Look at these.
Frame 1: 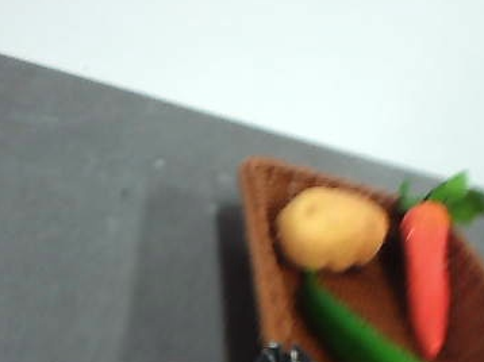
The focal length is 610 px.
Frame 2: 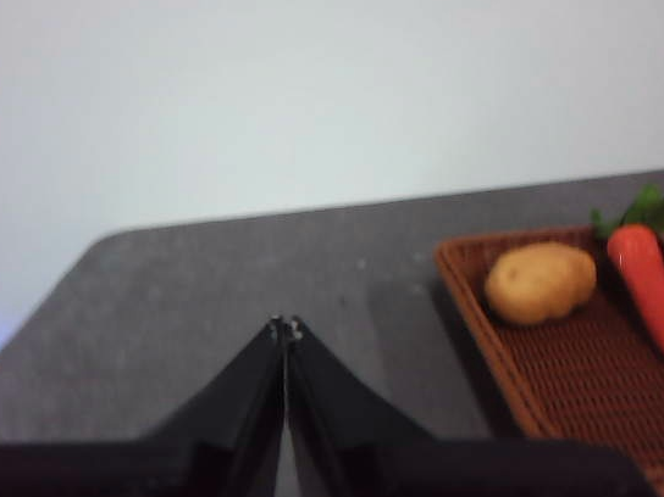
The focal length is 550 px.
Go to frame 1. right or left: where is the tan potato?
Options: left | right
right

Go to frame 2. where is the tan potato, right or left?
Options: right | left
right

